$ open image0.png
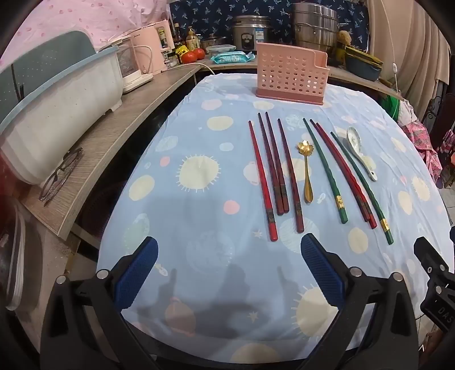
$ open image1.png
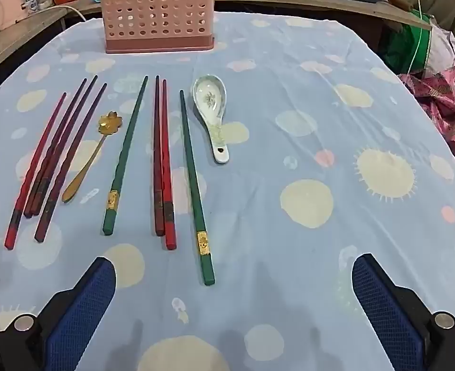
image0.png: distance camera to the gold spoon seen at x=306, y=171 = 24.3cm
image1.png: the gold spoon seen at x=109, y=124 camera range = 29.3cm
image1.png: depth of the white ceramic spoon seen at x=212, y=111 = 31.1cm
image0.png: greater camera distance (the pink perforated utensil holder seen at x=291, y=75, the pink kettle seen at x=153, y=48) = the pink kettle
